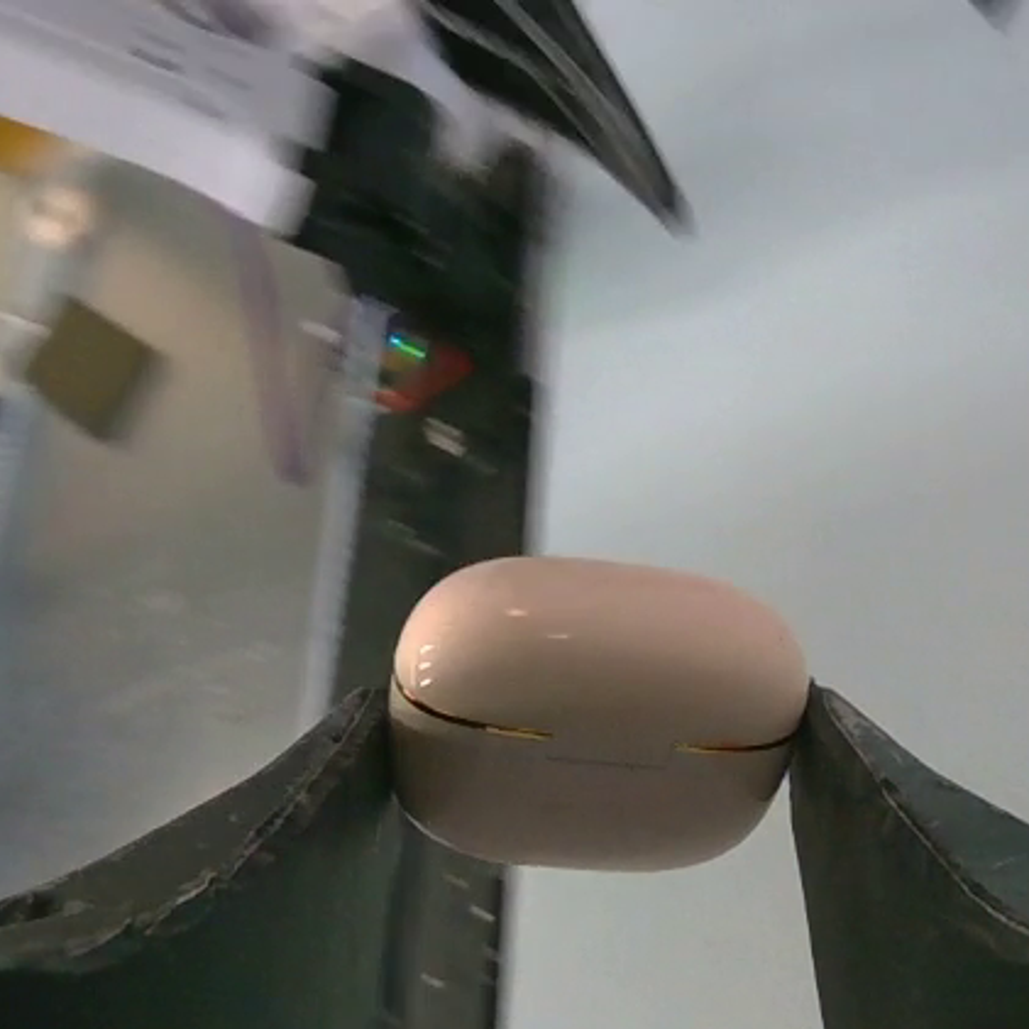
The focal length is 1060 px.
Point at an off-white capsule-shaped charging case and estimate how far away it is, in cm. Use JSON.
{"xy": [600, 690], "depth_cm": 12.7}
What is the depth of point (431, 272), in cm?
52.2
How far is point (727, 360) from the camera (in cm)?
51.0
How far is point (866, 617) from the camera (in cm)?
43.8
